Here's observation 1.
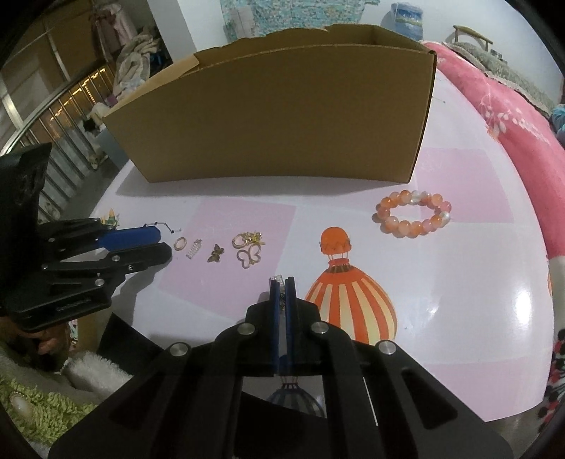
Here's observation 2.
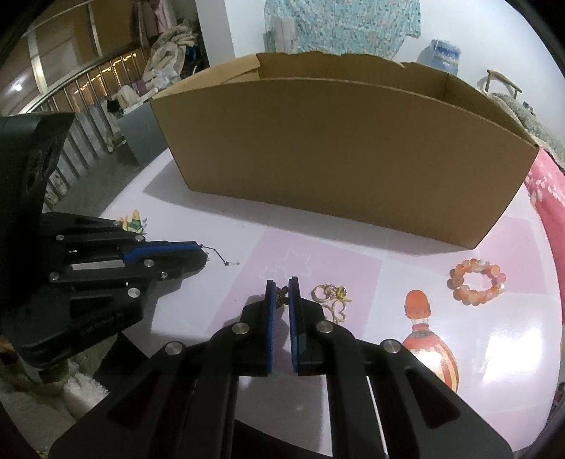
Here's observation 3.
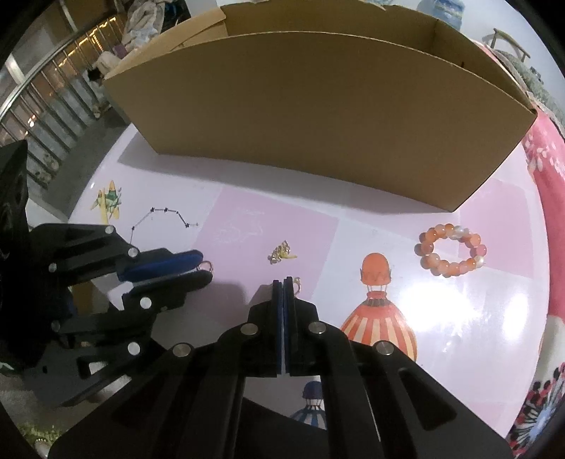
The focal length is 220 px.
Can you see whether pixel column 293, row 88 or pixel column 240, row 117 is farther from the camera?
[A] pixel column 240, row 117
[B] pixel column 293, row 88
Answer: A
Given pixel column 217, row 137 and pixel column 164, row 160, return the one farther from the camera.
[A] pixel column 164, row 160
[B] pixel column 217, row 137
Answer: A
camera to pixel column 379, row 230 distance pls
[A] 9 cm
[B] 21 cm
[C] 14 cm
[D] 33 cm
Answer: C
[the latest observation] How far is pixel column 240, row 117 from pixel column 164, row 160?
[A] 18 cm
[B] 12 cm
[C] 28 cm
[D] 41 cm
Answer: B
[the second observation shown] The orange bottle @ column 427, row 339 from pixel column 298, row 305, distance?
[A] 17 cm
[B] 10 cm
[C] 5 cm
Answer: B
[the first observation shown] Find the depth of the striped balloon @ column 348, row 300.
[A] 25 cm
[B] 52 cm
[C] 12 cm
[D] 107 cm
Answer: C
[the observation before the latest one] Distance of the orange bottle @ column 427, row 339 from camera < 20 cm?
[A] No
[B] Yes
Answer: B
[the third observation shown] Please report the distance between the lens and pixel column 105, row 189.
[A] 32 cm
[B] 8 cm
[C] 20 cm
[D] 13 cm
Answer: C
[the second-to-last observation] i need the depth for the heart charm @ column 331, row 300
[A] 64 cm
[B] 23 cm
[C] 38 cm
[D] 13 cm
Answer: D
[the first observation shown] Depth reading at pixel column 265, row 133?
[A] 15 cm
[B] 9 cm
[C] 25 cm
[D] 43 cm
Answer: A
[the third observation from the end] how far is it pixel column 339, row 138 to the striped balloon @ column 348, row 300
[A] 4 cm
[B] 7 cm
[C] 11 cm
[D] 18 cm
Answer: C
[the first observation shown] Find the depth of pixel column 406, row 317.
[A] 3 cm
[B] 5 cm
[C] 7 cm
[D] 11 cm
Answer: D
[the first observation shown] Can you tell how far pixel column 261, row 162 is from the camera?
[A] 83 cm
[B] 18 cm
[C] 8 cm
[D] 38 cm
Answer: B
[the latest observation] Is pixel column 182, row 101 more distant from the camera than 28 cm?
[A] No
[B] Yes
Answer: A
